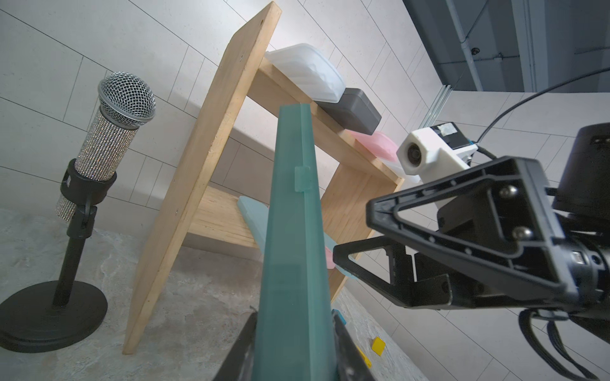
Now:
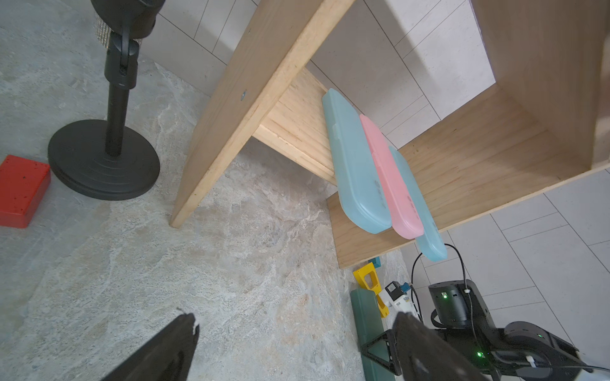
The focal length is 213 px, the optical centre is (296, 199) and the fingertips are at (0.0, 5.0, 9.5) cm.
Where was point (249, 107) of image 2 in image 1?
[181, 215]
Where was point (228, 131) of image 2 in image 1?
[170, 237]
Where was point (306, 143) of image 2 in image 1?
[227, 227]
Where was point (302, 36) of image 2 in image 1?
[203, 167]
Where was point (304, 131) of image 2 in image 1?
[225, 221]
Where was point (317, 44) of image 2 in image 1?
[213, 167]
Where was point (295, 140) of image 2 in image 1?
[219, 226]
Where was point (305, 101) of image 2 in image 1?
[223, 207]
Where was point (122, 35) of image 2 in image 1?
[85, 204]
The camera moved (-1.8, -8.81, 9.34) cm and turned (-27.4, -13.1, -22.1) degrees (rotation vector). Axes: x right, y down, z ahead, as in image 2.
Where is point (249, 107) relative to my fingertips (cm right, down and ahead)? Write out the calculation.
Same point in image 1: (181, 215)
Lens distortion: small, but non-square pixels can throw off triangulation
Estimated depth: about 16.9 cm
Right of the camera: about -3.7 cm
Down from the camera: about -6.9 cm
Offset = (right, down, depth) - fingertips = (-3.7, -6.9, 16.9) - (0.0, 5.0, 9.5) = (-3.7, -11.9, 7.4) cm
Between the fingers? no
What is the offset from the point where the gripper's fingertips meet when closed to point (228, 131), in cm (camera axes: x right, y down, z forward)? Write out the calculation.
Same point in image 1: (170, 237)
Lens distortion: small, but non-square pixels can throw off triangulation
Estimated depth: about 19.7 cm
Right of the camera: about -6.3 cm
Down from the camera: about -5.9 cm
Offset = (right, down, depth) - fingertips = (-6.3, -5.9, 19.7) - (0.0, 5.0, 9.5) = (-6.3, -10.9, 10.2) cm
Between the fingers? no
